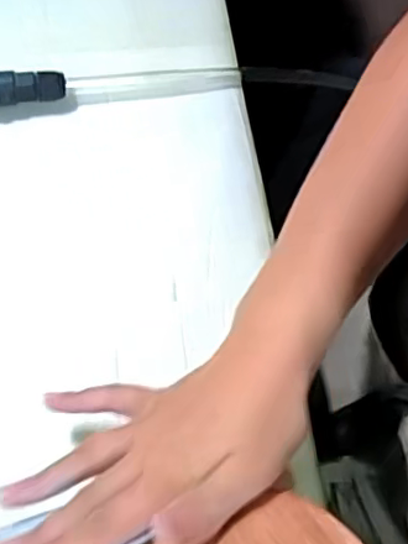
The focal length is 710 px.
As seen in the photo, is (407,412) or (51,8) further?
(51,8)

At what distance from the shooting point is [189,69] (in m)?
0.501

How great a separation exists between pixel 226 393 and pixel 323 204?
9.9 cm

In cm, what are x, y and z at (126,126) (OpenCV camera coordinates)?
(-5.5, -10.4, 49.4)

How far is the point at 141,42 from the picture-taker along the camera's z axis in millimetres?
512

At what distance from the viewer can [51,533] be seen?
0.328 metres

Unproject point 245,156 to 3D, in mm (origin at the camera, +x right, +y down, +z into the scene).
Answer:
(30, -84, 512)

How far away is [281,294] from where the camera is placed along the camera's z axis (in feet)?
1.119

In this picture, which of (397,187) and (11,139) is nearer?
(397,187)

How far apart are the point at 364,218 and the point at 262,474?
0.123 metres

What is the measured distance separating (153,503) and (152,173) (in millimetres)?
253

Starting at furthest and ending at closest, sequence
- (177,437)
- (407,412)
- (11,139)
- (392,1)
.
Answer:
(392,1) → (11,139) → (407,412) → (177,437)

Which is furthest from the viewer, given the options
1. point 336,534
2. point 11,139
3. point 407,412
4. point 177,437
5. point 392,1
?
point 392,1

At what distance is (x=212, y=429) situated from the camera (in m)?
0.327

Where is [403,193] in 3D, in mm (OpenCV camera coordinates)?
(90, -36, 328)

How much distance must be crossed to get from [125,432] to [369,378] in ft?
0.646

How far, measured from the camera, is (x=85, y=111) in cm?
48.5

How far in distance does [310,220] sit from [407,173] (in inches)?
1.89

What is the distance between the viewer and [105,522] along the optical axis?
0.322 metres

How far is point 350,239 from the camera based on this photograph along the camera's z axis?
329 millimetres

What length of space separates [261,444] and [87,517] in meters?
0.087

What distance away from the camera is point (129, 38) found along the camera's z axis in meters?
0.511

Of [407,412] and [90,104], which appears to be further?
[90,104]
